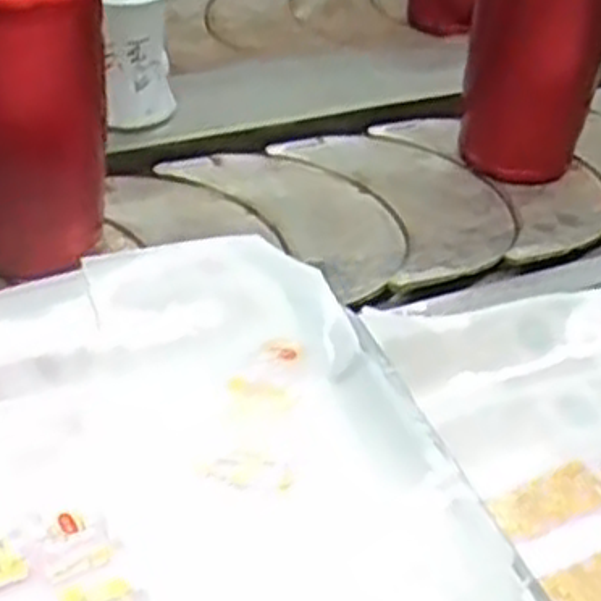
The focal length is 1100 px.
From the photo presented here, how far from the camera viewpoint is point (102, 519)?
16.67 inches

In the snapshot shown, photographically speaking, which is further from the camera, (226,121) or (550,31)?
(226,121)

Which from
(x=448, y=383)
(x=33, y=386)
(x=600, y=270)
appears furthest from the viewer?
(x=600, y=270)

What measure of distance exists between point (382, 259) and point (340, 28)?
0.37m

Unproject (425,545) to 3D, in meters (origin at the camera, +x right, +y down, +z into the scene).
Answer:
(0.045, 0.088, 0.394)

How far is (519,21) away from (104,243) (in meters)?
0.29

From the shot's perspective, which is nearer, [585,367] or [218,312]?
[218,312]

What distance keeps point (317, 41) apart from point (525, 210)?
307 mm

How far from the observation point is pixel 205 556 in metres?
0.41

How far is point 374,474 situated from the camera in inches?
16.96

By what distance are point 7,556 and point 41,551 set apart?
0.039 ft

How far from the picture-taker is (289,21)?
0.93 m

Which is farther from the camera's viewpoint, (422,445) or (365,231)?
(365,231)

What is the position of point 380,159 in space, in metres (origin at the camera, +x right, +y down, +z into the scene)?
(0.053, -0.094, 0.725)

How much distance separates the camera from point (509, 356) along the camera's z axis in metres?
0.55

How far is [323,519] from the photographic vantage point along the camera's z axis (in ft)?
1.36

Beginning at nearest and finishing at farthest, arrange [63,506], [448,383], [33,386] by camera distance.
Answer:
[63,506], [33,386], [448,383]

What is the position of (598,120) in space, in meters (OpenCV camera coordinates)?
(0.220, -0.133, 0.802)

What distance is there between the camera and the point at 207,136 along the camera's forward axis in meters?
0.78

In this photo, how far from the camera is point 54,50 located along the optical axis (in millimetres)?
550

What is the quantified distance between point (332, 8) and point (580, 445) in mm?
548

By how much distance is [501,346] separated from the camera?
0.56m

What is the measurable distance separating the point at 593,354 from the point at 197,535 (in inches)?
10.02
